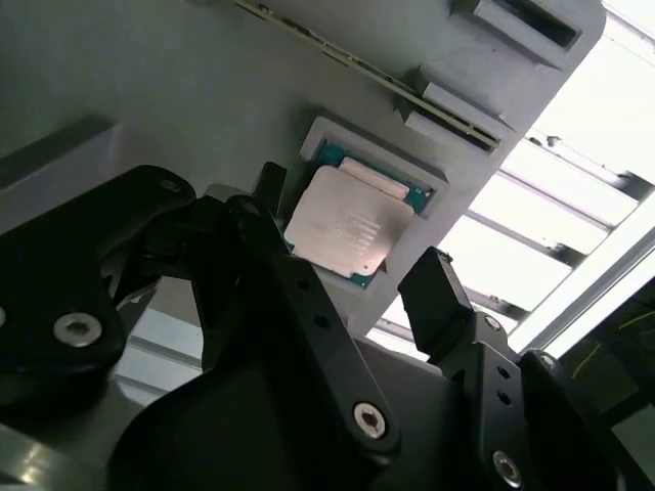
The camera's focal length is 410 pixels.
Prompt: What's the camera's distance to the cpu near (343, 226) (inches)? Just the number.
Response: 6

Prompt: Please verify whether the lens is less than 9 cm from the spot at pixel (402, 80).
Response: Nope.

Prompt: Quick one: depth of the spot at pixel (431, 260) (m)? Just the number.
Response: 0.14

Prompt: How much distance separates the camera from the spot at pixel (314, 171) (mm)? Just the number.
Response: 156

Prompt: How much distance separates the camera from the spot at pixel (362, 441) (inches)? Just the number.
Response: 2

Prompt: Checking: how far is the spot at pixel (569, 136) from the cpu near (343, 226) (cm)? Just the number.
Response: 10

